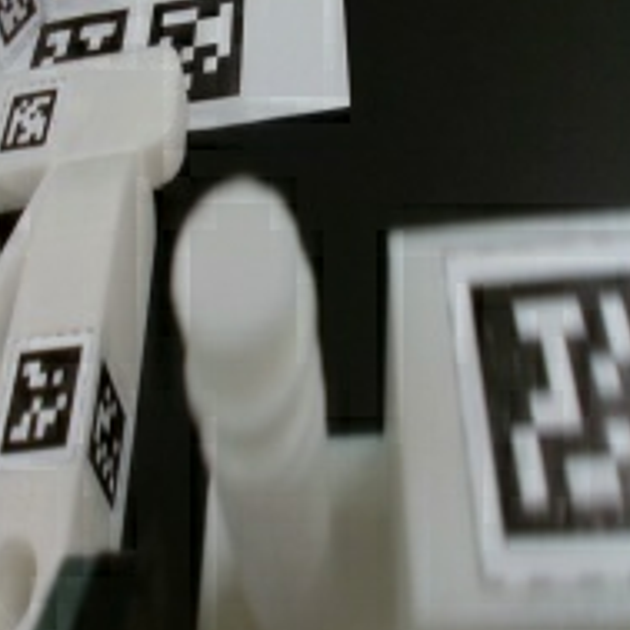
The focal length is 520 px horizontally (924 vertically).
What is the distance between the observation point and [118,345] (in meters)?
0.17

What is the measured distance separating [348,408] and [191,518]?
5.4 centimetres

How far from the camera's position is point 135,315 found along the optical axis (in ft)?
0.60

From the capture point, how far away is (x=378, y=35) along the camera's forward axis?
24.7cm

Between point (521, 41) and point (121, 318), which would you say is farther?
point (521, 41)

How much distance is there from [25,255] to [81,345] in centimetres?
4.8

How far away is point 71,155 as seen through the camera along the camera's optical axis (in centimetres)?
20.2

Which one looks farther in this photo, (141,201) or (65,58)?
(65,58)

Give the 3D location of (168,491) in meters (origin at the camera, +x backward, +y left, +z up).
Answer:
(-0.171, 0.048, -0.032)

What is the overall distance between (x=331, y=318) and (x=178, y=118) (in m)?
0.08

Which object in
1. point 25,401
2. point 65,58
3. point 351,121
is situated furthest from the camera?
point 65,58

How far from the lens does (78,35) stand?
26.9 centimetres

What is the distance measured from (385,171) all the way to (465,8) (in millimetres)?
72

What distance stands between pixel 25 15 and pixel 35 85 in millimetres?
64

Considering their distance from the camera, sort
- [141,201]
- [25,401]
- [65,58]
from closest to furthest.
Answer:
1. [25,401]
2. [141,201]
3. [65,58]

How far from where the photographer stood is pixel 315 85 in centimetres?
23.8

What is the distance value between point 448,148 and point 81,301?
14.3 centimetres

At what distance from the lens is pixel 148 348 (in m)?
0.19

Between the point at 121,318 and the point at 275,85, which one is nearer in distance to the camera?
the point at 121,318

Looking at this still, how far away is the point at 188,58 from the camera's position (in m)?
0.25

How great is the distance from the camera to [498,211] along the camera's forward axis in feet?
0.66

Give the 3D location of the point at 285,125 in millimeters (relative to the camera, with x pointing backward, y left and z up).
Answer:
(-230, 13, 47)

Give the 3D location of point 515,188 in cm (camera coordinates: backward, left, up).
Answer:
(-20.6, -7.7, 2.8)
